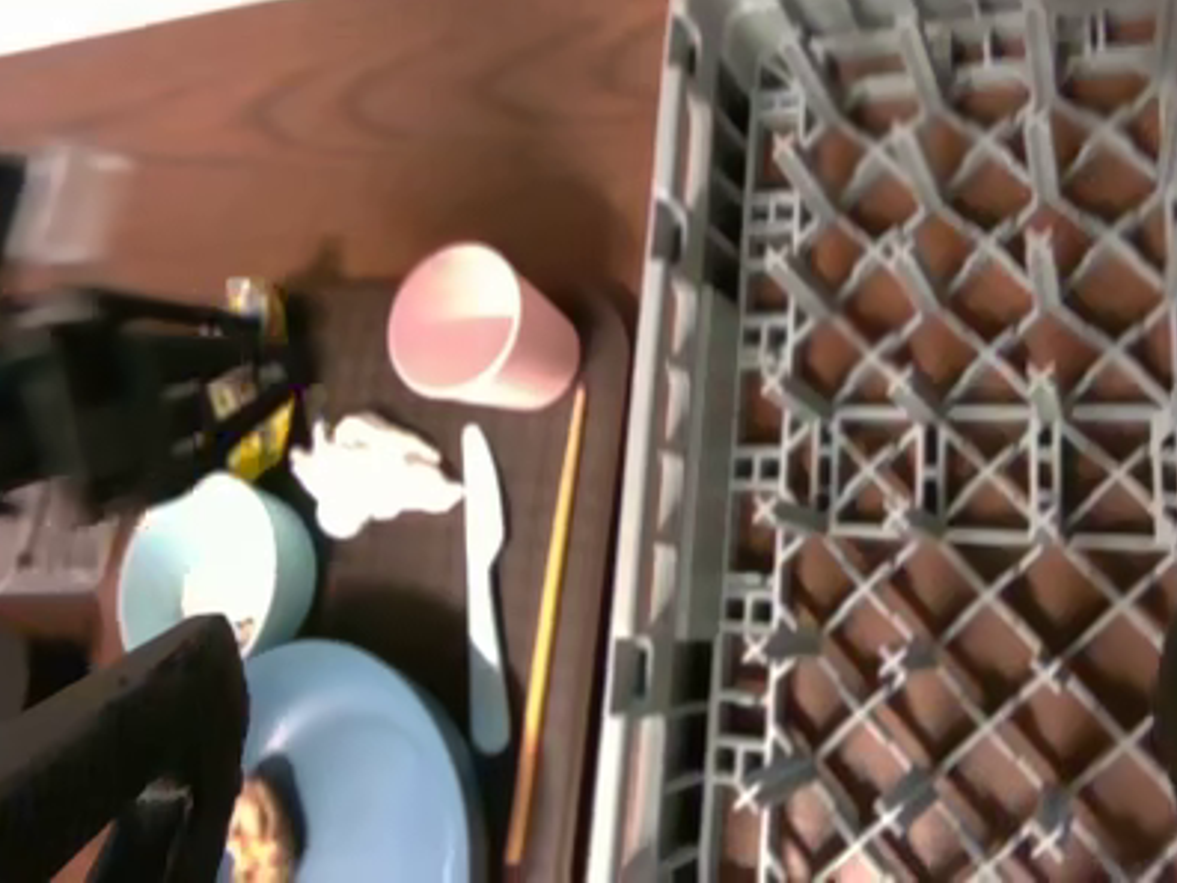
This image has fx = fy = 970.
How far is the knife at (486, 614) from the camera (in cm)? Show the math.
Actual size ≈ 16.8 cm
Edge pixels: (481, 432), (491, 752)
Size in the image = sqrt((491 - 481)^2 + (752 - 432)^2) = 320 px
Depth = focal length * actual size / size in the image = 970 * 16.8 / 320 = 50.9 cm
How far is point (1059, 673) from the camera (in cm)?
39.7
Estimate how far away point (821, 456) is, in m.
0.459
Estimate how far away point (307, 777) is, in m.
0.529
